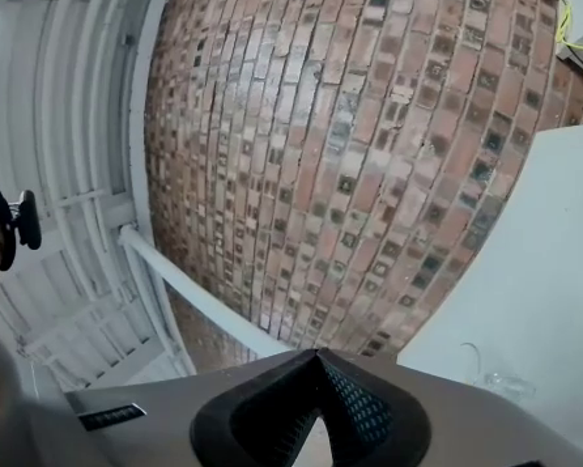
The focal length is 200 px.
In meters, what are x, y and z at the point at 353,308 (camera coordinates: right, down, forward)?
(0.254, 0.308, 0.753)

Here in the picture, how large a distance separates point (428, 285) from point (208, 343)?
6.670 ft

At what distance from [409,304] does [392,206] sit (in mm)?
370

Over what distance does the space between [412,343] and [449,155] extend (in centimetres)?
69.0

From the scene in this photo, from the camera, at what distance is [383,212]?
580 mm

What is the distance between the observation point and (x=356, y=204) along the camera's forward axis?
0.622 meters

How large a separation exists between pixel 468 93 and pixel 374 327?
880 mm

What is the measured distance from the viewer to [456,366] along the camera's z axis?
30.6 centimetres

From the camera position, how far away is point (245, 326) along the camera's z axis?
3.046 feet

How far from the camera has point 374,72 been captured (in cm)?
46.4

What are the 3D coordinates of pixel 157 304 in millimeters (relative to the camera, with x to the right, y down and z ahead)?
(-1582, 784, 2031)

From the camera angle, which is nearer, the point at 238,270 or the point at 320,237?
the point at 320,237

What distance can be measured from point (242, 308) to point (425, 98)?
1322 mm

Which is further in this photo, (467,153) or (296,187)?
(296,187)

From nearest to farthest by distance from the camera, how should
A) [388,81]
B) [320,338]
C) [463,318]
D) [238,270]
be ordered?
[463,318] < [388,81] < [320,338] < [238,270]

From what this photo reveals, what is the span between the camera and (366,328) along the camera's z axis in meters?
0.751

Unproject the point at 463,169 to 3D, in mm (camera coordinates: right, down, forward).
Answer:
(465, -190, 419)

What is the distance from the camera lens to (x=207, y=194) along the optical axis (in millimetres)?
995

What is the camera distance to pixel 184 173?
3.433 ft

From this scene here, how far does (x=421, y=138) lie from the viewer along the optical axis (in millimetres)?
458

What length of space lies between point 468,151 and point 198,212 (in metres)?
1.222

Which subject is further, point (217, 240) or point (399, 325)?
point (217, 240)

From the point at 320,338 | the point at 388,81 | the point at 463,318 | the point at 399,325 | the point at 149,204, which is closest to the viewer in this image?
the point at 463,318
